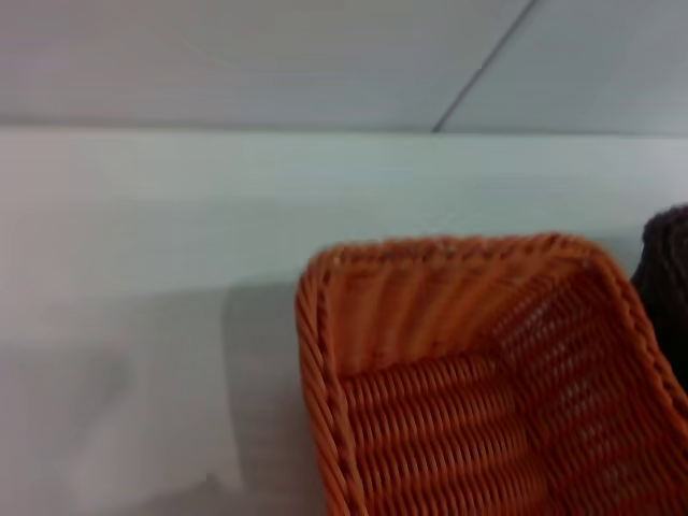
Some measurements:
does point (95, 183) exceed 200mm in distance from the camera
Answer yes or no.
yes
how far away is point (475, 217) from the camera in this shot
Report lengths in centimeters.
50.7cm
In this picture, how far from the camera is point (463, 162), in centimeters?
53.7cm
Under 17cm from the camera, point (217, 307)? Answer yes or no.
no
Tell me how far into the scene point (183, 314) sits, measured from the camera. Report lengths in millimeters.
366mm
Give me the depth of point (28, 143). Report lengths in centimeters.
39.0cm
